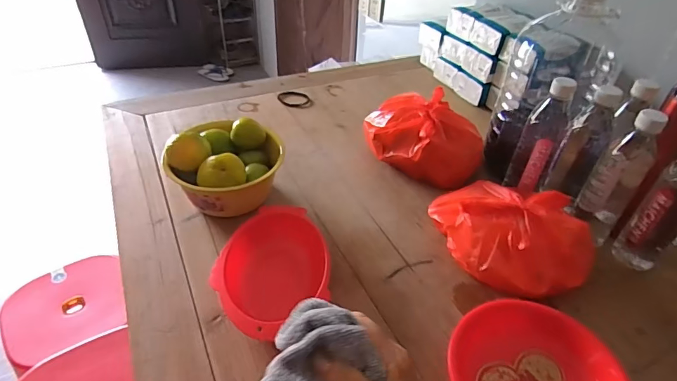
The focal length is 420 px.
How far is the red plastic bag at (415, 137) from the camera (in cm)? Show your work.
Opposite edges: (388, 98), (463, 185)
Physical size ≈ 20.9 cm
Apparent size = √((463 − 388)² + (185 − 98)²) = 115 px
Depth = focal length × physical size ÷ apparent size = 420 × 20.9 ÷ 115 = 76.3 cm
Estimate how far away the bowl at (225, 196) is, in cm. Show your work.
Opposite edges: (161, 157), (284, 157)
Physical size ≈ 19.9 cm
Apparent size = 284 − 161 = 123 px
Depth = focal length × physical size ÷ apparent size = 420 × 19.9 ÷ 123 = 68.0 cm
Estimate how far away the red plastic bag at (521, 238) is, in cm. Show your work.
Opposite edges: (430, 218), (594, 242)
Physical size ≈ 24.3 cm
Apparent size = √((594 − 430)² + (242 − 218)²) = 166 px
Depth = focal length × physical size ÷ apparent size = 420 × 24.3 ÷ 166 = 61.5 cm
